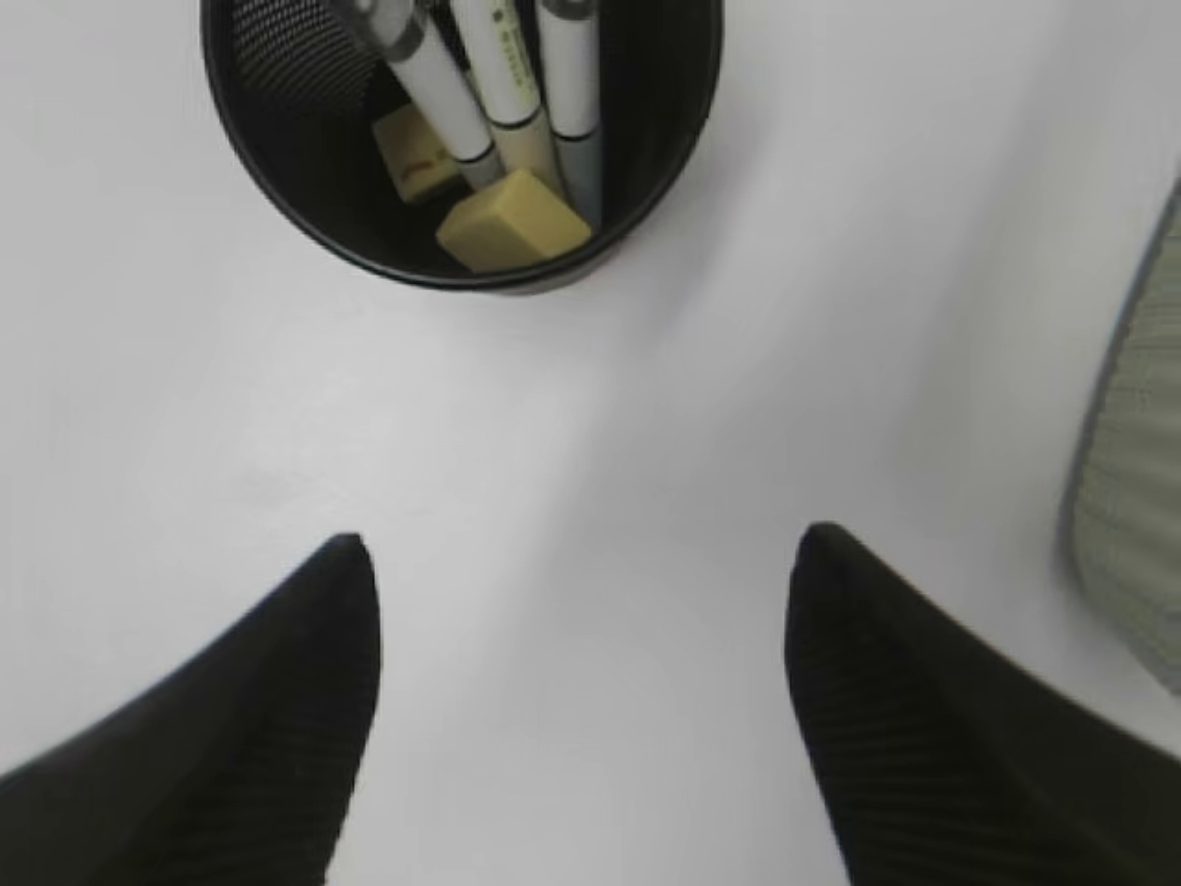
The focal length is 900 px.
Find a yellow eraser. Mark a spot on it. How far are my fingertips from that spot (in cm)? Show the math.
Where the fingertips would meet: pixel (585, 598), depth ~ 12.1 cm
Yellow eraser: pixel (419, 167), depth ~ 23.0 cm
Forward = object depth - fingertip depth = 23.0 - 12.1 = 10.9 cm
Right of the fingertips ~ -4.3 cm
Down from the fingertips ~ -8.7 cm
Straight-line distance = sqrt(forward**2 + right**2 + down**2) = sqrt(10.9**2 + (-4.3)**2 + (-8.7)**2) = 14.6 cm
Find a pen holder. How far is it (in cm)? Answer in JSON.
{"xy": [301, 93], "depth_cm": 18.6}
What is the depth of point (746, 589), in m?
0.25
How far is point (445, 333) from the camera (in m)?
0.24
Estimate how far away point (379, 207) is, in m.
0.22
